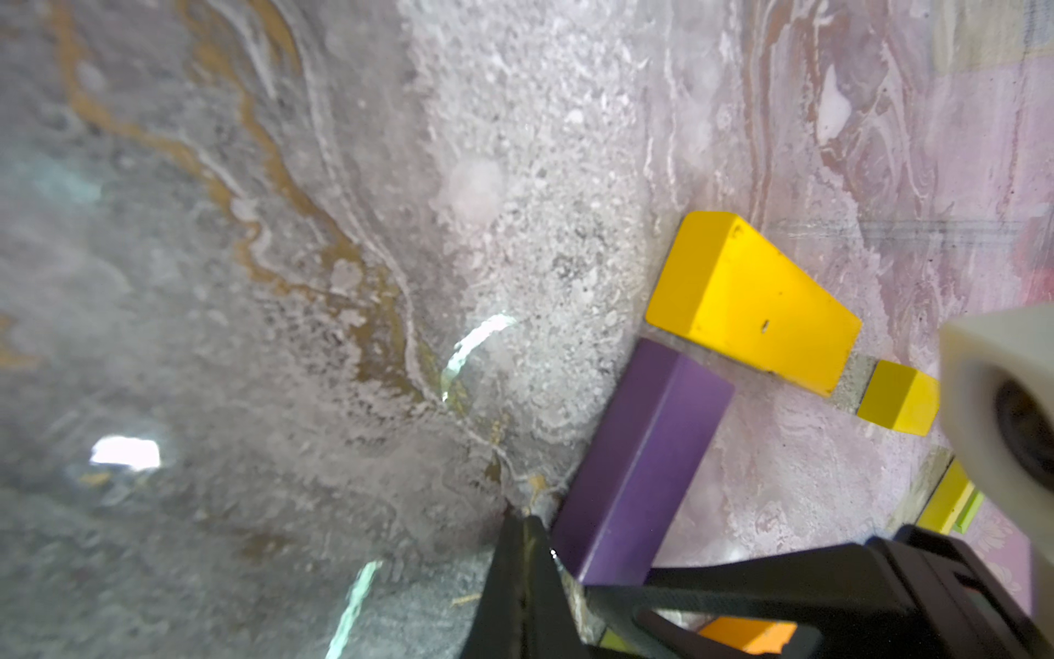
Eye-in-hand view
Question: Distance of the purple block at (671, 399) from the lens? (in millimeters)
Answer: approximately 92 millimeters

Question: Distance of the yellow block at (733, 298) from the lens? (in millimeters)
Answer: approximately 93 millimeters

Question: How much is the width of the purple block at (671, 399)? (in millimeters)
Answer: approximately 31 millimeters

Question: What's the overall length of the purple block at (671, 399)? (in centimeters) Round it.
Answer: approximately 6 centimeters

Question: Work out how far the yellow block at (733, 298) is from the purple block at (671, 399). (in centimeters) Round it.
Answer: approximately 3 centimeters

